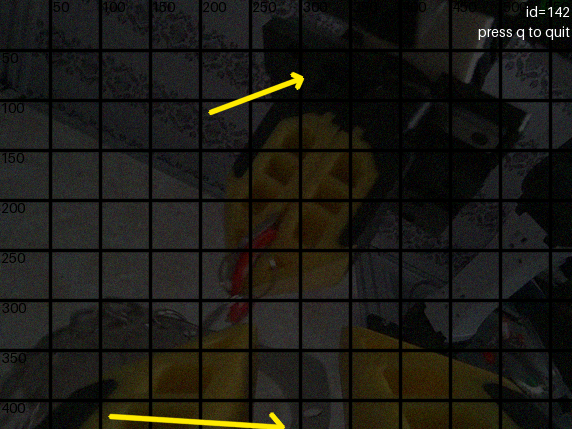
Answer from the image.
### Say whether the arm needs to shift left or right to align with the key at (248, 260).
Left.

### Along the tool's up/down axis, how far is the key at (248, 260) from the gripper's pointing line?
Up by 7 mm.

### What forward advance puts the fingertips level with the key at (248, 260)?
27 mm.

